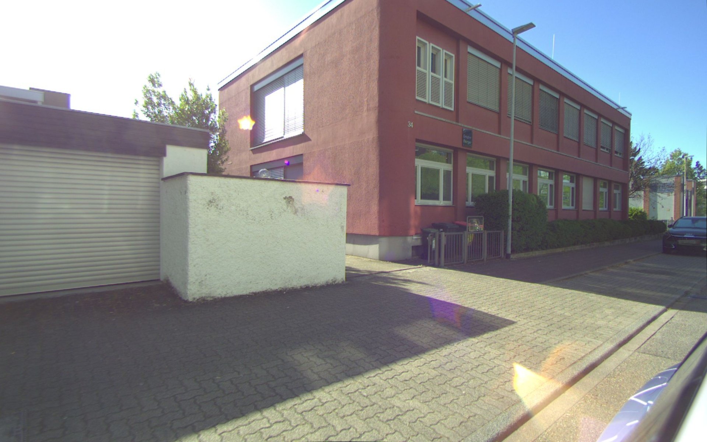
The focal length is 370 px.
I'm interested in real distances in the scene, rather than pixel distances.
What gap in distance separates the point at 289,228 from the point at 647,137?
32.3 meters

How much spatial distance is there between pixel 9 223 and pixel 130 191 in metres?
1.68

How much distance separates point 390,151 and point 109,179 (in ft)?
22.9

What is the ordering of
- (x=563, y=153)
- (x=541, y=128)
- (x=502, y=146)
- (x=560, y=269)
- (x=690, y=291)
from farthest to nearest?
(x=563, y=153) > (x=541, y=128) > (x=502, y=146) > (x=560, y=269) > (x=690, y=291)

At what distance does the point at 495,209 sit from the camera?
11966 millimetres

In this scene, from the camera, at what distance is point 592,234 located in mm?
16642

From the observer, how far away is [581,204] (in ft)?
67.5

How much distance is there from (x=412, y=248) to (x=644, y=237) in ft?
65.1

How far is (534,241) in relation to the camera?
12.7 meters

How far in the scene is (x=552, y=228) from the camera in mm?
14707

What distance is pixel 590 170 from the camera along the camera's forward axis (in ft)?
68.1

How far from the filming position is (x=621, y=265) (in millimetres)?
11212

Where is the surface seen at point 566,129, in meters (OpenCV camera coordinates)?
(11.12, -4.31, 18.69)

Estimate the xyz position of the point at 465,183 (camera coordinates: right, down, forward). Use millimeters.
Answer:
(4192, -1129, 13054)

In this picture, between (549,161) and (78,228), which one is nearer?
(78,228)

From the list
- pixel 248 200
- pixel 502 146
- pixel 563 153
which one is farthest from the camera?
pixel 563 153

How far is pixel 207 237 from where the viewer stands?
18.5ft

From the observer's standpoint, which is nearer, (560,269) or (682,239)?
(560,269)

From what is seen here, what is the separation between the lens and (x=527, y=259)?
37.8 feet

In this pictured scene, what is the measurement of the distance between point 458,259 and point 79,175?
8931mm

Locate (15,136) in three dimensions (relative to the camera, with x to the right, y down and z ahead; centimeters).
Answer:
(-480, -112, 527)

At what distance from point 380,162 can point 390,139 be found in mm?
694

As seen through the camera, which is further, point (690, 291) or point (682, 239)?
point (682, 239)
